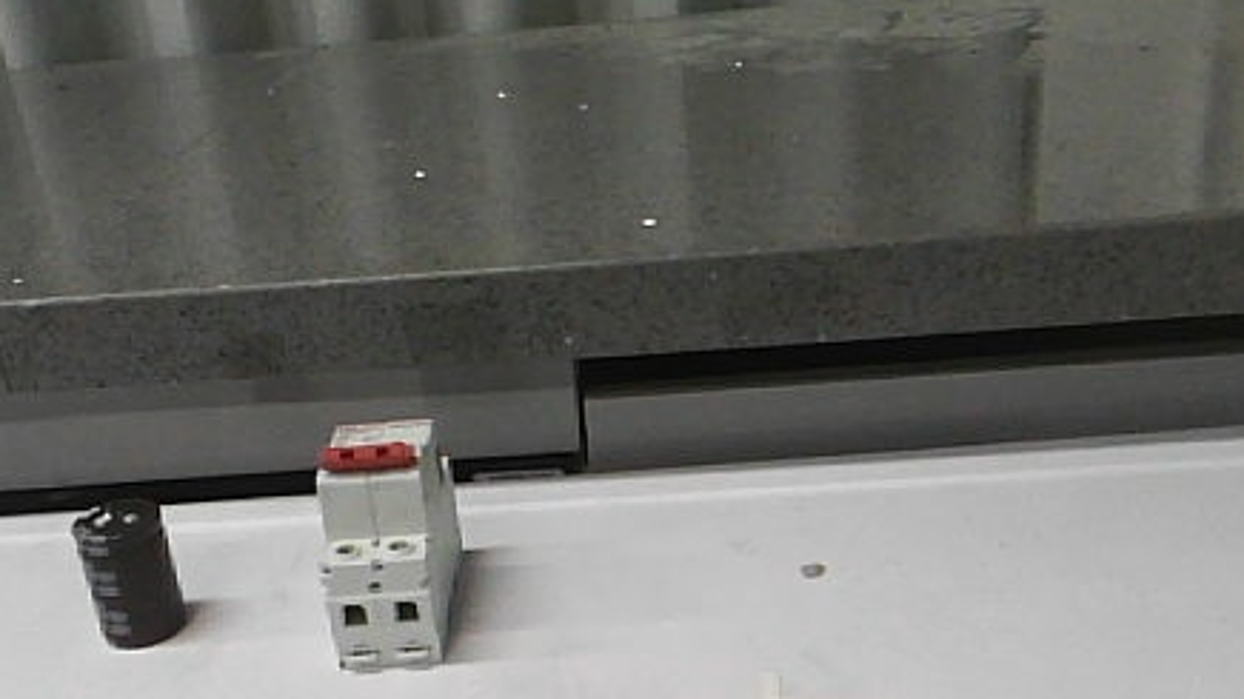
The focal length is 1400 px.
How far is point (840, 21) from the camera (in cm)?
97.1
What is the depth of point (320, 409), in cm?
58.6
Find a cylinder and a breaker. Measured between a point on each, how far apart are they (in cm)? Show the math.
Cylinder: at (121, 543), depth ≈ 48.7 cm
Breaker: at (380, 480), depth ≈ 46.3 cm
Gap in the image plane ≈ 9.5 cm
Depth gap = 48.7 - 46.3 = 2.4 cm
Total distance = √(gap in the image plane² + depth gap²) = √(9.5² + 2.4²) = 9.8 cm
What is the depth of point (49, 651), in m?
0.510
